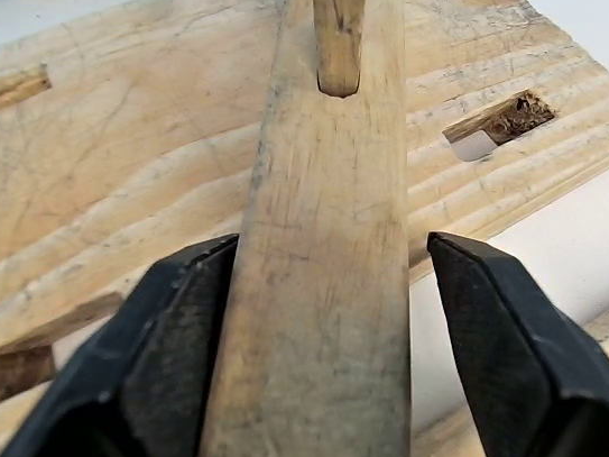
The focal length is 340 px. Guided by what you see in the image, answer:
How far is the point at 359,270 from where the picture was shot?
78 millimetres

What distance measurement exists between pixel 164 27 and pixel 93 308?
0.104m

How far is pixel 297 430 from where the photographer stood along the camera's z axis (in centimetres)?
6.5

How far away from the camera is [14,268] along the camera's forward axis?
10.1 cm

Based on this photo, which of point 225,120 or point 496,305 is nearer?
point 496,305

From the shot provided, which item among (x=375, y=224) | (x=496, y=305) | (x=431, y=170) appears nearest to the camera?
(x=496, y=305)

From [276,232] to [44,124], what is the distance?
9.5cm

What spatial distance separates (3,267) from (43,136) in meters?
0.044

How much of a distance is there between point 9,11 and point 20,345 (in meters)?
0.180

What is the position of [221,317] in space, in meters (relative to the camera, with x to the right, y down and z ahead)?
(-0.019, 0.020, 0.080)

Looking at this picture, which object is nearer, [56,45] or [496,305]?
[496,305]

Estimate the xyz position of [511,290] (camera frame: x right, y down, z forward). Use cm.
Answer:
(3.9, 1.2, 6.1)

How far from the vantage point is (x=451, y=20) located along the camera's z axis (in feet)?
0.432

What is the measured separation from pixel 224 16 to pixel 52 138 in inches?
2.98

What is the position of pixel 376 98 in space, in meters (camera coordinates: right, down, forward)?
(0.021, -0.038, 0.098)

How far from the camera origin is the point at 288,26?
0.113 m

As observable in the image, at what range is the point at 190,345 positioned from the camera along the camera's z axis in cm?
6.8

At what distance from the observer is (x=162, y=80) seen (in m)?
0.125

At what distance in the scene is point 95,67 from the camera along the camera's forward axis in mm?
128

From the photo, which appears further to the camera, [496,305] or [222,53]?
[222,53]

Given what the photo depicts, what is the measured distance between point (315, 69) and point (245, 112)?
0.029 meters

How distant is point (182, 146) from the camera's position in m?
0.114

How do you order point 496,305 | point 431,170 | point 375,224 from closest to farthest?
1. point 496,305
2. point 375,224
3. point 431,170
